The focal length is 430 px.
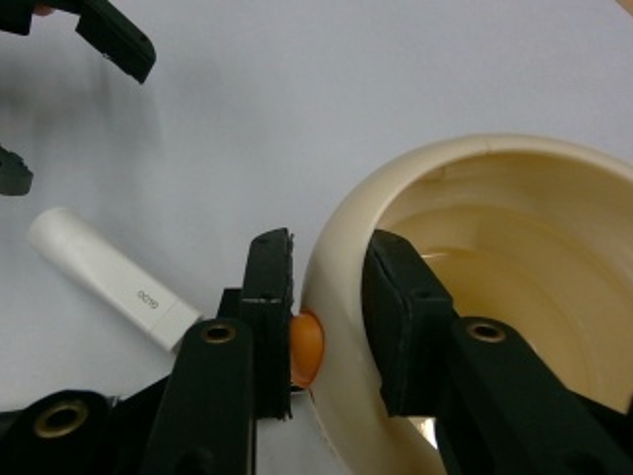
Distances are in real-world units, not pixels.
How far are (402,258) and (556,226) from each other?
0.06 meters

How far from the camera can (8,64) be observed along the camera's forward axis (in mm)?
265

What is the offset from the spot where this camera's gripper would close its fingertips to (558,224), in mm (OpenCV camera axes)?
(61, -10, 3)

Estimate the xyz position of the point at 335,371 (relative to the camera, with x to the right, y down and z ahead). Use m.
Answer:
(0.003, 0.024, 0.079)

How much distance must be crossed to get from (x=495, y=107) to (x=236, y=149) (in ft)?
0.52

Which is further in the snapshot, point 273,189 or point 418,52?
point 418,52

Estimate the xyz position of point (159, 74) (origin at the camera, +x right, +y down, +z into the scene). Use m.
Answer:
(-0.100, -0.104, 0.267)

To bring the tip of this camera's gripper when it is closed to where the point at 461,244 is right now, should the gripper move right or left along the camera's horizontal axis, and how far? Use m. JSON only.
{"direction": "right", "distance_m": 0.045}

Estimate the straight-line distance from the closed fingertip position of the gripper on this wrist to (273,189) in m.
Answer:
0.12

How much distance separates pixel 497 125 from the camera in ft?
0.84

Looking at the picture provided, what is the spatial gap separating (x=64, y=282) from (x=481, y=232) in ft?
0.59

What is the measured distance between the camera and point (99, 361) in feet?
0.58

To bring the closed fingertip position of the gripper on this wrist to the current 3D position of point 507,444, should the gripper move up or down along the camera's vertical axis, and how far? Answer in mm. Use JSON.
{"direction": "down", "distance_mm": 18}

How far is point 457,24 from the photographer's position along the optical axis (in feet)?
0.99

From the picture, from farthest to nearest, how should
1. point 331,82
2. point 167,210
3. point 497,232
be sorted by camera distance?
point 331,82 → point 167,210 → point 497,232

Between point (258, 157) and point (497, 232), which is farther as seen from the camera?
point (258, 157)

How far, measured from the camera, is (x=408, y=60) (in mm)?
282

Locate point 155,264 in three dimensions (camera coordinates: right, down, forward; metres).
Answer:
(-0.077, 0.013, 0.201)

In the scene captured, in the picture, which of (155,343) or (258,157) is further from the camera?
(258,157)

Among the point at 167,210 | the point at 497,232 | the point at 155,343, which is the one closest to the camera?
the point at 497,232

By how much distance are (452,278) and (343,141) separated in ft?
0.39

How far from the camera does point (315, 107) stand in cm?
25.7

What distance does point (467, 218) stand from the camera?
13.2cm

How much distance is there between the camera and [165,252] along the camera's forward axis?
0.672ft

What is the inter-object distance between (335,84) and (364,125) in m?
0.04

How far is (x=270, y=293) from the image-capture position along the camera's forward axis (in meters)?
0.08

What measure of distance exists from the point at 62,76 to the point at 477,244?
26.6 centimetres
